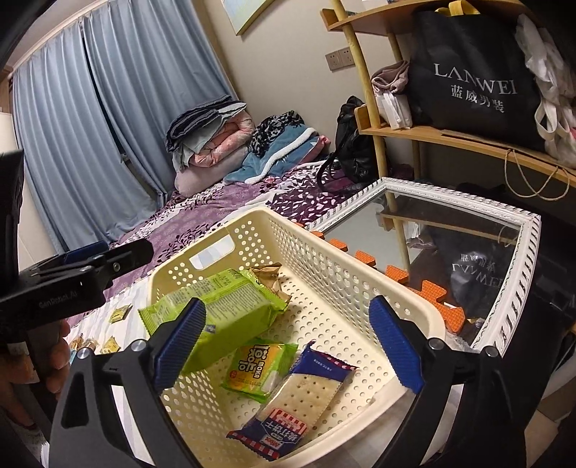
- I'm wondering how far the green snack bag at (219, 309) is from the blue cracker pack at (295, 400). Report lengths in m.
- 0.109 m.
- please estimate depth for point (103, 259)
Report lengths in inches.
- 3.8 in.
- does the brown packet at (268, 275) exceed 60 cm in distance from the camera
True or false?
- False.
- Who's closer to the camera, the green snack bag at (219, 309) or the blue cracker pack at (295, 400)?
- The blue cracker pack.
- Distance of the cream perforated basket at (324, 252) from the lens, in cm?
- 19.3 cm.
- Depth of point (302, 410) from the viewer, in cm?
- 14.5 cm.
